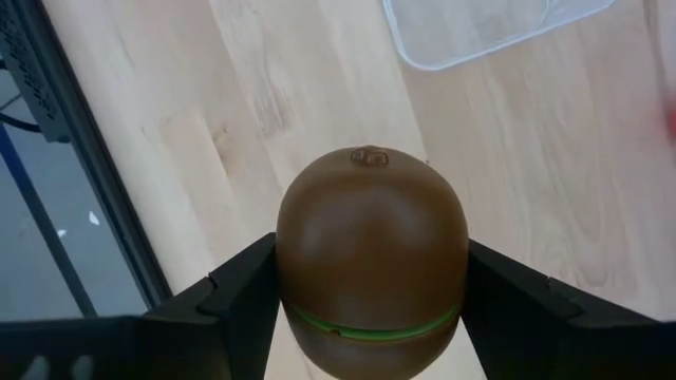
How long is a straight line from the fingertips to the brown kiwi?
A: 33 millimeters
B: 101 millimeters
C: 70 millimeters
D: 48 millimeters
A
